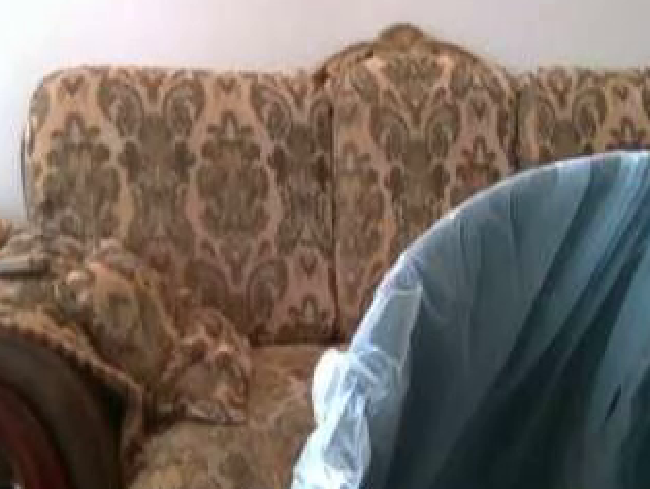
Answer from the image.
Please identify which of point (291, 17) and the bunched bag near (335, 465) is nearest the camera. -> the bunched bag near (335, 465)
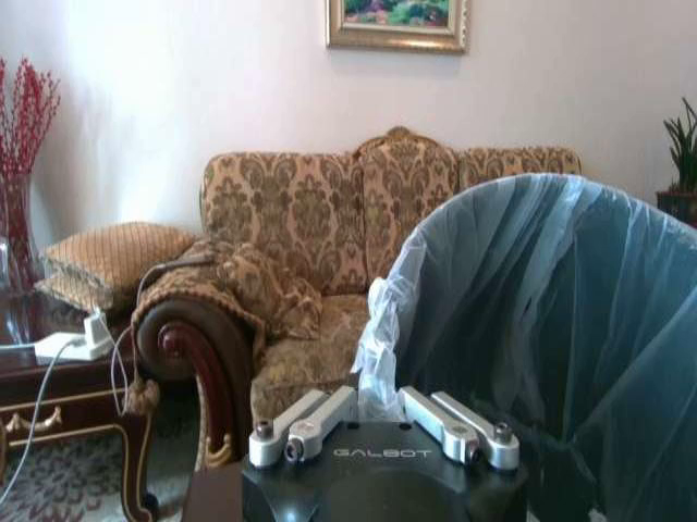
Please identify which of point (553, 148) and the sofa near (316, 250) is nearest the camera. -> the sofa near (316, 250)
